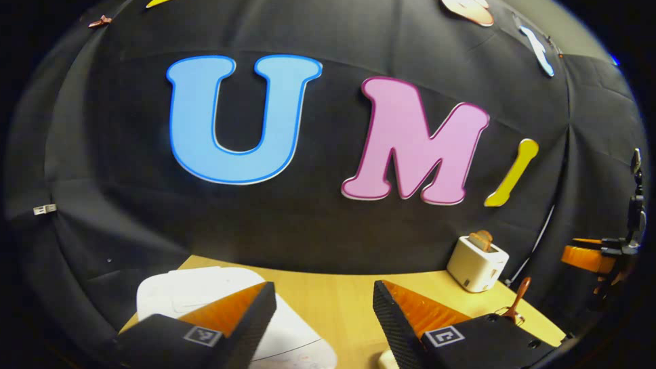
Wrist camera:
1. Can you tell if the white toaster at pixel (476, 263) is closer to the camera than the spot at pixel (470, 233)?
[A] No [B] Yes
[B]
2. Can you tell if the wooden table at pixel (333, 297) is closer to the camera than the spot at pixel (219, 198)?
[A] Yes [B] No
[B]
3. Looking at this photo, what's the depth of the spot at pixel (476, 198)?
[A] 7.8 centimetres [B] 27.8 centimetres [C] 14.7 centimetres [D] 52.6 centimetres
[D]
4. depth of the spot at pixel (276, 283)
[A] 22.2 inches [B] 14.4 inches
[A]
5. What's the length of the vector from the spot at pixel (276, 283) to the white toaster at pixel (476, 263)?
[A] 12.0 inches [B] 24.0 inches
[B]
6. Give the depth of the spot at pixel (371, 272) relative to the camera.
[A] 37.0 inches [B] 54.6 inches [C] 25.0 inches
[C]
